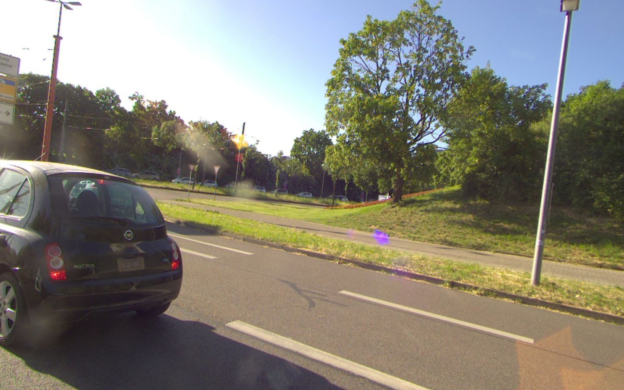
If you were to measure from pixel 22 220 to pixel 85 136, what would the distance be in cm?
6741

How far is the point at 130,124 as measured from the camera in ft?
234

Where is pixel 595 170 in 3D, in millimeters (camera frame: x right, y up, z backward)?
(12169, 1008, -18409)

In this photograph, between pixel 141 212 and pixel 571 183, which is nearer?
pixel 141 212

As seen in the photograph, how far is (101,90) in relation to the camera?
72.6 meters

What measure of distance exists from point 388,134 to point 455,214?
508 cm

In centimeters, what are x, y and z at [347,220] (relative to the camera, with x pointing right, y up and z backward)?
(200, -143, -2389)

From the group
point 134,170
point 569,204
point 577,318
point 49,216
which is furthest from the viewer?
point 134,170

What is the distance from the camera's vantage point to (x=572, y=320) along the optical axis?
7.63 meters

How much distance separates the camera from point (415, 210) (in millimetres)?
22672

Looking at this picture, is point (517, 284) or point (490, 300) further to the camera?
point (517, 284)

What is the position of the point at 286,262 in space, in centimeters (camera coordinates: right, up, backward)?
(-61, -153, -972)

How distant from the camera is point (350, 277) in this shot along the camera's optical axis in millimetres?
9008

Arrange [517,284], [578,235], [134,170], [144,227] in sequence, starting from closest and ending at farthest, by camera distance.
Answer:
[144,227]
[517,284]
[578,235]
[134,170]

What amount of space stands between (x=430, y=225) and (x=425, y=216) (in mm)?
1332

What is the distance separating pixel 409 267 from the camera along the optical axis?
34.2 ft

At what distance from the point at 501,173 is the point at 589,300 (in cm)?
1362

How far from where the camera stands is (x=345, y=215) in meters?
25.5

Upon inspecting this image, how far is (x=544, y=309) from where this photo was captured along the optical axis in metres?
8.37

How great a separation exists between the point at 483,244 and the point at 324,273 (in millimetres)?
9892

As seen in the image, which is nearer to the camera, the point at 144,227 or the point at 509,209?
the point at 144,227

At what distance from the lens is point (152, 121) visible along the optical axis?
75081mm

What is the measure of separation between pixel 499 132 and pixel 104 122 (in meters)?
62.6
